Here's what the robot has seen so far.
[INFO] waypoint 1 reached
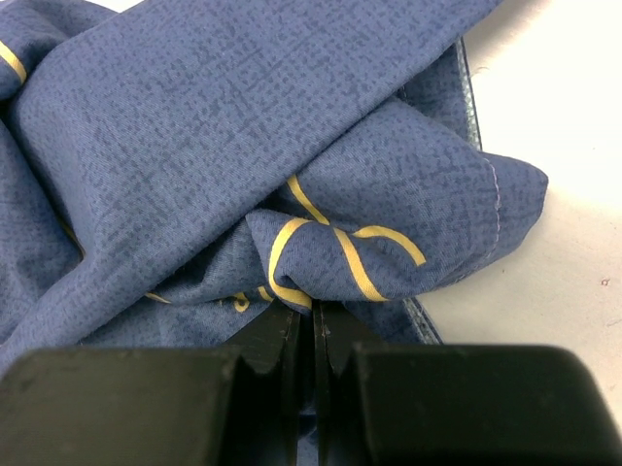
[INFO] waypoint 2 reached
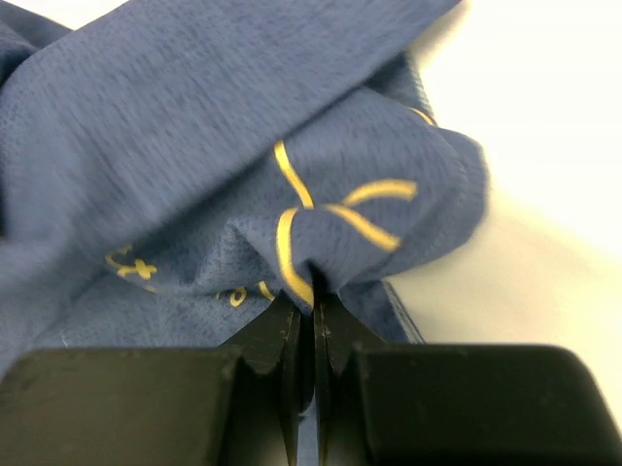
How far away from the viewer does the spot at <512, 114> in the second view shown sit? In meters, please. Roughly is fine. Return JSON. {"result_m": 0.16}
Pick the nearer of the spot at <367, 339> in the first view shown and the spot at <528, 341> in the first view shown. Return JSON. {"result": "spot at <367, 339> in the first view shown"}
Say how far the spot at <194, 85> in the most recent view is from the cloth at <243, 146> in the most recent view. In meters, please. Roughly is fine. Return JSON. {"result_m": 0.03}
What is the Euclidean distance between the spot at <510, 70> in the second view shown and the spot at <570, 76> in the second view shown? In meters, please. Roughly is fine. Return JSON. {"result_m": 0.02}
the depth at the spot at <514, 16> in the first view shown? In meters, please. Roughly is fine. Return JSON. {"result_m": 0.12}
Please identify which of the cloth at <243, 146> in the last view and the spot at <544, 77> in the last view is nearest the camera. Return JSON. {"result": "cloth at <243, 146> in the last view"}
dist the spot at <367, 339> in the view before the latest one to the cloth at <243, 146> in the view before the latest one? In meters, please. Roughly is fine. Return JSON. {"result_m": 0.08}
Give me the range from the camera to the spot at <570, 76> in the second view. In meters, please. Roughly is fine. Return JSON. {"result_m": 0.15}
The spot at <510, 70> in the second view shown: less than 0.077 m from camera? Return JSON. {"result": false}
